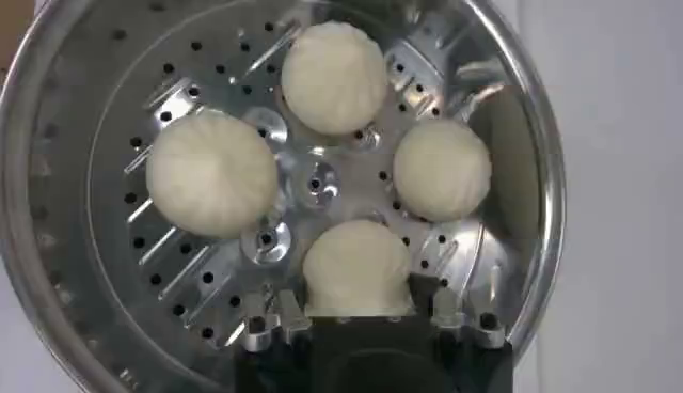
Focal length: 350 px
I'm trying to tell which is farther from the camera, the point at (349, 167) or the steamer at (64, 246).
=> It's the point at (349, 167).
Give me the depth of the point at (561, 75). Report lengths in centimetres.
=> It's 46.9 cm away.
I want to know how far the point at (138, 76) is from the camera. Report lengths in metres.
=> Close to 0.222 m.
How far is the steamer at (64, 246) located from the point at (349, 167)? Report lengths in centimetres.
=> roughly 17.6 cm
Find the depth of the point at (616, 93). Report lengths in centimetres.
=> About 45.6 cm.
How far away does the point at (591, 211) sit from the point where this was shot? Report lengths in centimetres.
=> Looks like 45.3 cm.
